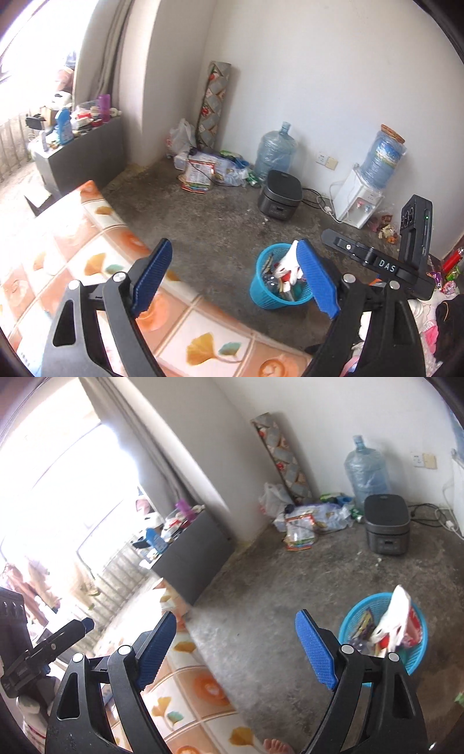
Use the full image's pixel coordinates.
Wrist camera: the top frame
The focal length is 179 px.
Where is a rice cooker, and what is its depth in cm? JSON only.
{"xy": [280, 196], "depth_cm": 95.7}
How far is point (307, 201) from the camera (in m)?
1.327
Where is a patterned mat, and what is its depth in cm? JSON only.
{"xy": [87, 261], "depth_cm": 20.3}
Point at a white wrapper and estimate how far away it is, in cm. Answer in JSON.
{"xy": [286, 266], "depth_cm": 61.2}
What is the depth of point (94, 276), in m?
0.192
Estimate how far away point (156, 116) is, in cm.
107.7
